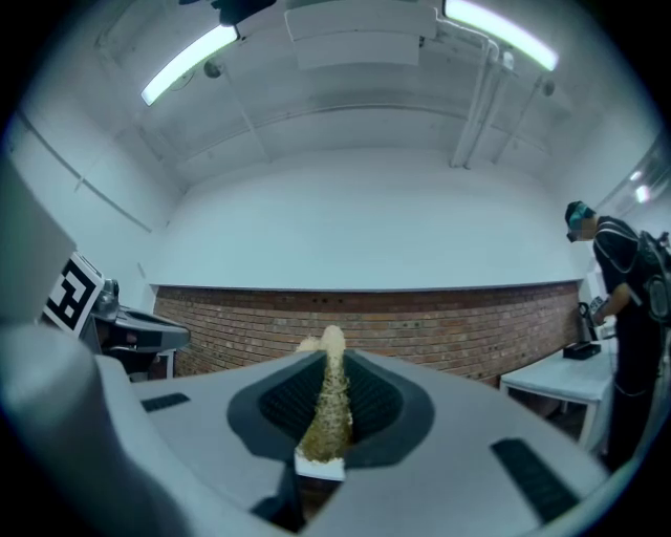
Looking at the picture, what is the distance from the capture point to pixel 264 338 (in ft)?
3.508

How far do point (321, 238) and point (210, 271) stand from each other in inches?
41.16

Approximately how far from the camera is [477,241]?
100.1 centimetres

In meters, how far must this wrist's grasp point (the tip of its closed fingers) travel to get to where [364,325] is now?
0.998

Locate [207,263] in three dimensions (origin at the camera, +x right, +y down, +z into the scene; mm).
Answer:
(-1210, -58, 1227)

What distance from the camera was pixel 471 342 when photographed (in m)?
0.875

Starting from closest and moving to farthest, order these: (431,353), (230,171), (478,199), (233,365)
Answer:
(431,353) → (233,365) → (478,199) → (230,171)

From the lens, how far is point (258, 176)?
1.563 m

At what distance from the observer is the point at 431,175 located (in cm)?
128.3

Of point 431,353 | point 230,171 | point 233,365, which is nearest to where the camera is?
point 431,353

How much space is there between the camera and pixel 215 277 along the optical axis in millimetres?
1159

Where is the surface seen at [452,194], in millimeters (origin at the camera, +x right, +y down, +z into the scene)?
(1052, -691, 1181)

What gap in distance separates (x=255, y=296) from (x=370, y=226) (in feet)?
3.515

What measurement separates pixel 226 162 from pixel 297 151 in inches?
38.43

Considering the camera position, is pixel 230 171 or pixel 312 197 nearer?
pixel 312 197

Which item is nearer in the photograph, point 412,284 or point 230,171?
point 412,284

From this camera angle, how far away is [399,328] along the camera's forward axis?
99.3 centimetres

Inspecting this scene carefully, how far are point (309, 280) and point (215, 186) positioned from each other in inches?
78.32

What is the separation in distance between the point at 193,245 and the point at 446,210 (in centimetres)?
248.3

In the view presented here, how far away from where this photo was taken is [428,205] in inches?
45.79

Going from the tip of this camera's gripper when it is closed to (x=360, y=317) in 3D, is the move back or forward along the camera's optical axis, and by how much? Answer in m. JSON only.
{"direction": "forward", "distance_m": 0.949}

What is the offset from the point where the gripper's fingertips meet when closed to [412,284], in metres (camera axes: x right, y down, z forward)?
(0.490, 0.042, 0.852)

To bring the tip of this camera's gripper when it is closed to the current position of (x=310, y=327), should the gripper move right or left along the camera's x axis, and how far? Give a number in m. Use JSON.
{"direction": "left", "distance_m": 0.180}

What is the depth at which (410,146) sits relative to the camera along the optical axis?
146.6 cm

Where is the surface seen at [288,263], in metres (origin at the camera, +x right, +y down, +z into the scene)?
(-0.350, -0.045, 1.112)

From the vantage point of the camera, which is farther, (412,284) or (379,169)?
(379,169)

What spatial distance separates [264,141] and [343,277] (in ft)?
5.845
